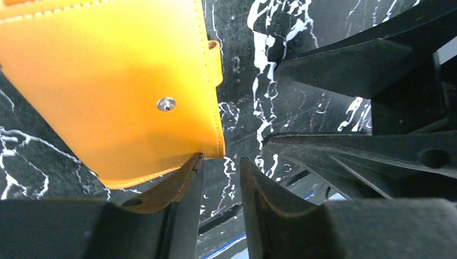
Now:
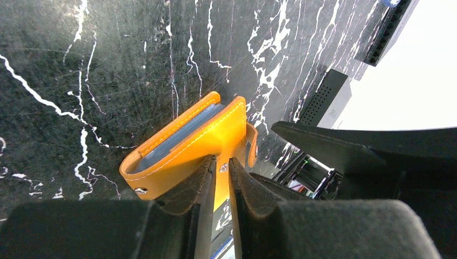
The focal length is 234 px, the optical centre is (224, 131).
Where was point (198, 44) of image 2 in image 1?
out of view
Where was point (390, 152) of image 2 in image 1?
moved
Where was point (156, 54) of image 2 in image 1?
out of view
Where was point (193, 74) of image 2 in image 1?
out of view
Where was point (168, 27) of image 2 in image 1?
out of view
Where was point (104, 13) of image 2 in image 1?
out of view
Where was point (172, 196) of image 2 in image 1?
on the gripper
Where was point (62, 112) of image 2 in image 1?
out of view
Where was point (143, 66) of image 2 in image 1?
out of view
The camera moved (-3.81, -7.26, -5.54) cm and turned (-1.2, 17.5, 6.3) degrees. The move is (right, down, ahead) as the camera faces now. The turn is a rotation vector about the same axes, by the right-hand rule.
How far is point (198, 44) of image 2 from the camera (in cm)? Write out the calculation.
In image 1: out of view, so can't triangulate
Depth by eye ≈ 11.2 cm
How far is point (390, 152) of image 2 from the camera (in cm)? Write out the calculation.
In image 1: it moved, so can't triangulate
Depth by eye ≈ 14.0 cm
